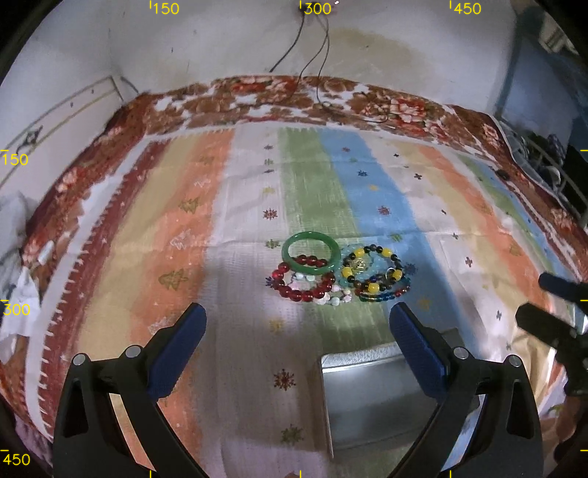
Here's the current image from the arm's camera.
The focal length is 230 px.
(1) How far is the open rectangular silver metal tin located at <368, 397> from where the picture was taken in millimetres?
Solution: 182 millimetres
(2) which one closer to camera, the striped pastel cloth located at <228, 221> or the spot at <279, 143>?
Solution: The striped pastel cloth located at <228, 221>
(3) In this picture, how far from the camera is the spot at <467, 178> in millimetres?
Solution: 512 millimetres
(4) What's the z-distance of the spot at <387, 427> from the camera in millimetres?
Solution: 158 millimetres
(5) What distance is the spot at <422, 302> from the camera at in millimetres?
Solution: 262 millimetres
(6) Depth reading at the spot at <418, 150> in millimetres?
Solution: 580 millimetres
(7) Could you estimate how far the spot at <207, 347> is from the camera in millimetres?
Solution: 204 millimetres
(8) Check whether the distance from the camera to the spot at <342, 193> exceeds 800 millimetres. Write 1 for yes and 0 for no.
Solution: 0
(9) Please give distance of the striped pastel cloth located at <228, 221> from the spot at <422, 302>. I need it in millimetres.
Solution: 299 millimetres
